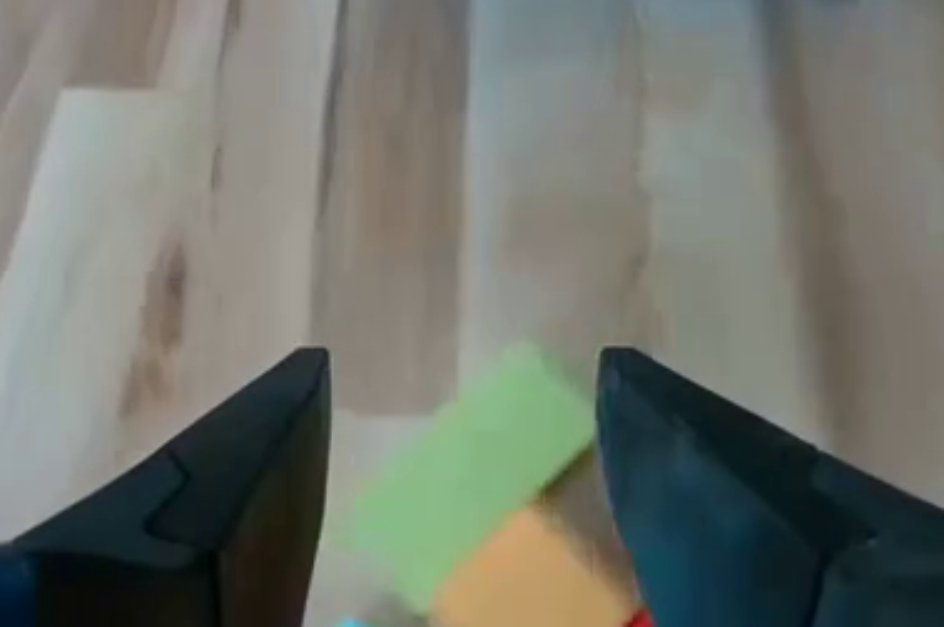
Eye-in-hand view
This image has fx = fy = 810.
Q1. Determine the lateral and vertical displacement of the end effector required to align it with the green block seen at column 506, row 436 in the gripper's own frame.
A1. Right by 1.5 cm, then down by 4.9 cm.

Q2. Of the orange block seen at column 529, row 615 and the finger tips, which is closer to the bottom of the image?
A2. The orange block seen at column 529, row 615.

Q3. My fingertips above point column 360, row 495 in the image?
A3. Yes.

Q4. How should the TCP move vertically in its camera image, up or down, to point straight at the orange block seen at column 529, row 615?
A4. Down.

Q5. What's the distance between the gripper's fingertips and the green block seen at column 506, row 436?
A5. Roughly 8.2 cm.

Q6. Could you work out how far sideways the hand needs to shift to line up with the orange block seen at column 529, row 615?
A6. Right by 1.5 cm.

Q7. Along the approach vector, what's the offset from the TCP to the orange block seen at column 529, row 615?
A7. Roughly 2.4 cm.

